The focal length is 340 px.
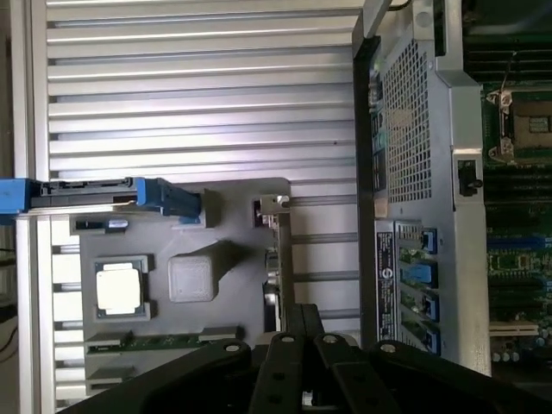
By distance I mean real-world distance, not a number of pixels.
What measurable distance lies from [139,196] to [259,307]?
0.651ft

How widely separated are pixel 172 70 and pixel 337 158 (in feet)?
0.651

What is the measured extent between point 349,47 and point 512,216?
0.778 feet

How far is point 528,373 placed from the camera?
31.0 cm

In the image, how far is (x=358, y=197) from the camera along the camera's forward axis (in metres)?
0.337

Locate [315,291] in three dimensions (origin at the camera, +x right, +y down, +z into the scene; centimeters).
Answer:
(4.1, 8.3, 35.2)

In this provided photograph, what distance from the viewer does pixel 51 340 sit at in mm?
352

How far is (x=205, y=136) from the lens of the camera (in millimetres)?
358

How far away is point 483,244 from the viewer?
0.179 meters

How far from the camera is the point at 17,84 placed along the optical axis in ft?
1.184

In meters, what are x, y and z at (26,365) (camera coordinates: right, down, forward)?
(-0.259, 0.161, 0.350)

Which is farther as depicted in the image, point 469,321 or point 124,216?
point 124,216

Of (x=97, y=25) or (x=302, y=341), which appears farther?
(x=97, y=25)

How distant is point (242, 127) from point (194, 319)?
0.205 metres

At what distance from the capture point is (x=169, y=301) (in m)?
0.345

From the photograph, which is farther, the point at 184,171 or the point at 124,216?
the point at 184,171

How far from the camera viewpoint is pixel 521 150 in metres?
0.328

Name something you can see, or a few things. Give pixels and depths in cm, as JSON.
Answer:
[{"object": "gpu", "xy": [274, 275], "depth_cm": 27.6}]
